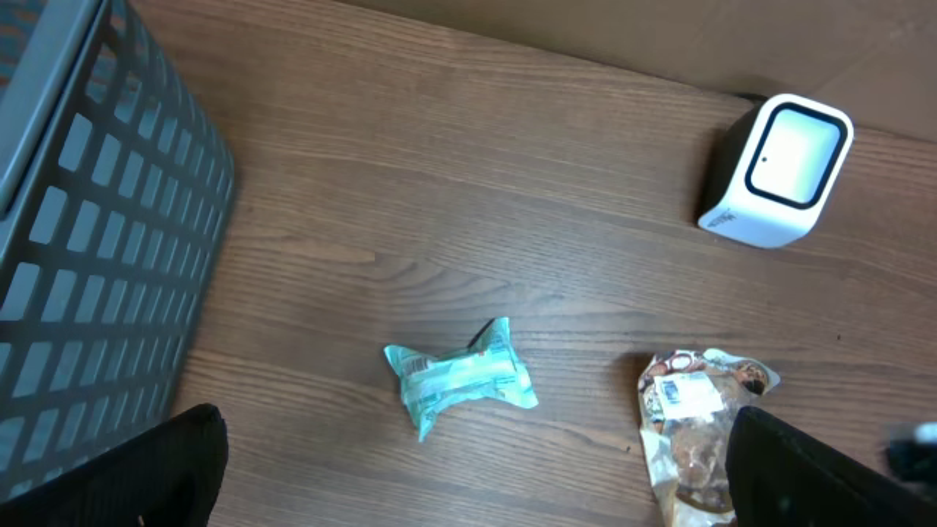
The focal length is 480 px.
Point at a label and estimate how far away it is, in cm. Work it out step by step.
Pixel: (688, 394)
Edges: (659, 399), (716, 391)
Size in the image = √((716 − 659)² + (399 − 391)²) = 58 px
Actual size ≈ 5.2 cm
Depth = focal length × actual size ÷ size in the image = 480 × 5.2 ÷ 58 = 43.0 cm
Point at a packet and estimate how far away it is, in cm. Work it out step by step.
Pixel: (476, 372)
Edges: (402, 394), (518, 358)
Size in the image = √((518 − 402)² + (394 − 358)²) = 121 px
Actual size ≈ 10.7 cm
Depth = focal length × actual size ÷ size in the image = 480 × 10.7 ÷ 121 = 42.4 cm
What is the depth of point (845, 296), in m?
0.490
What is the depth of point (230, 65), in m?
0.480
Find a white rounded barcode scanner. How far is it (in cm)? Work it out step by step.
Pixel: (785, 145)
Edges: (742, 242), (805, 98)
Size in the image = √((805 − 742)² + (242 − 98)²) = 157 px
Actual size ≈ 13.8 cm
Depth = focal length × actual size ÷ size in the image = 480 × 13.8 ÷ 157 = 42.2 cm
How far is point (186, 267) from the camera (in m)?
0.378
